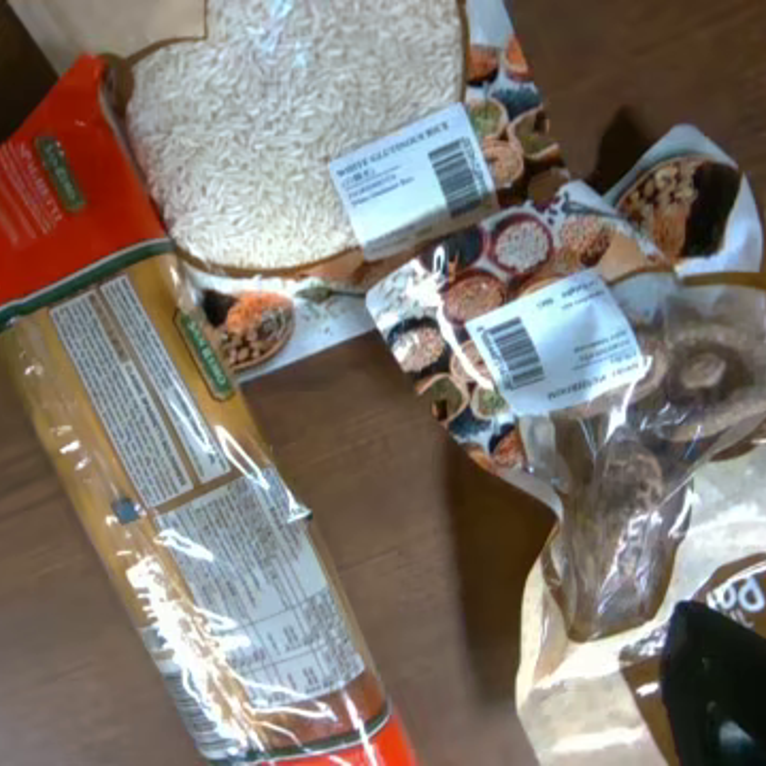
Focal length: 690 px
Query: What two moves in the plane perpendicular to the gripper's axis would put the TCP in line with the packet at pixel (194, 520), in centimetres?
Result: In the end effector's frame, pointing the fingers straight at the packet at pixel (194, 520) calls for a shift of 4.5 cm left and 7.0 cm down.
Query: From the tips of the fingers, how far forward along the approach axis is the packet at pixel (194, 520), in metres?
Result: Along where the gripper points, the separation between its tips and the packet at pixel (194, 520) is 0.122 m.
